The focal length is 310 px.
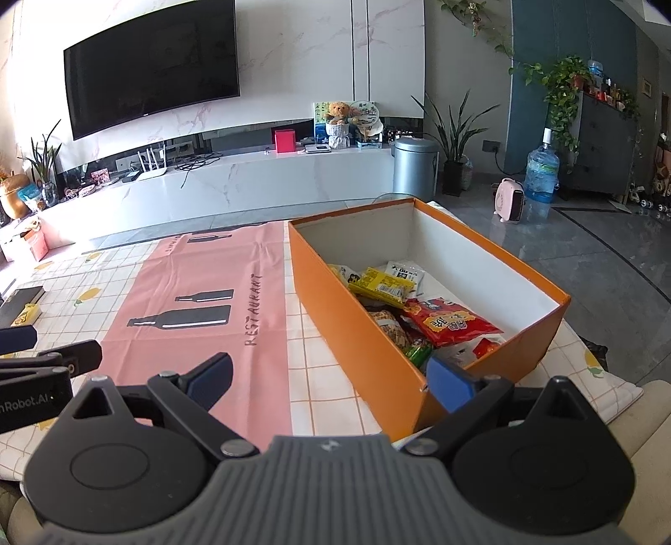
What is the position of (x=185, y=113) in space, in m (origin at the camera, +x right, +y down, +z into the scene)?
(-0.914, -1.065, 1.614)

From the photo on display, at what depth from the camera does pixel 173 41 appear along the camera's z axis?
125.3 centimetres

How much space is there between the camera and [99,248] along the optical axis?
1.566 metres

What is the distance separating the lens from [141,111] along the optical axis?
1.463 m

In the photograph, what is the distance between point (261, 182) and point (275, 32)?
979 mm

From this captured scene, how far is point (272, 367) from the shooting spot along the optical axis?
0.357 m

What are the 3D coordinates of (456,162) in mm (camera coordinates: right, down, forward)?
(844, -815, 1899)

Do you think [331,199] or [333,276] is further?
[331,199]

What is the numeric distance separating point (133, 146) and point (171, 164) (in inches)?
12.97

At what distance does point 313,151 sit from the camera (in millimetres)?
1754

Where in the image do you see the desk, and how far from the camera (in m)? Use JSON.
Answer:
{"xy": [327, 377], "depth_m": 0.343}

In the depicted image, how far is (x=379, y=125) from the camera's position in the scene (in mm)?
1816

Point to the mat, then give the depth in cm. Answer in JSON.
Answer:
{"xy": [201, 285], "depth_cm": 49.7}

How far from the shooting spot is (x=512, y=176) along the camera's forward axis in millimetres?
2213

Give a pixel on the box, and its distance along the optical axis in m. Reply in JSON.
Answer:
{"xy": [361, 336], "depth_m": 0.276}

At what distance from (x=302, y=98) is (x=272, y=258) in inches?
62.89

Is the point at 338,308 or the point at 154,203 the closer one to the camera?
the point at 338,308

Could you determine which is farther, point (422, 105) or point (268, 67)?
point (422, 105)

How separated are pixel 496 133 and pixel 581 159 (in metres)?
0.839

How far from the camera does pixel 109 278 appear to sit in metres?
0.530
